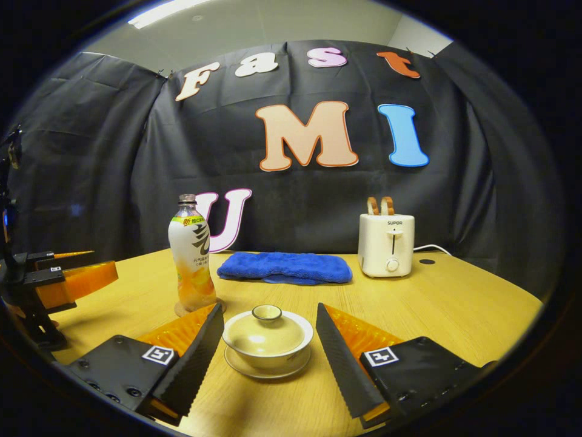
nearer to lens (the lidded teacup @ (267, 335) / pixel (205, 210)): The lidded teacup @ (267, 335)
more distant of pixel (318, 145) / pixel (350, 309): Pixel (318, 145)
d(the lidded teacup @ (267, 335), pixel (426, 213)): 761 millimeters
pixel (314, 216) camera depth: 757 millimeters
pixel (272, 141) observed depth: 723 millimeters
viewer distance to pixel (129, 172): 721 millimeters
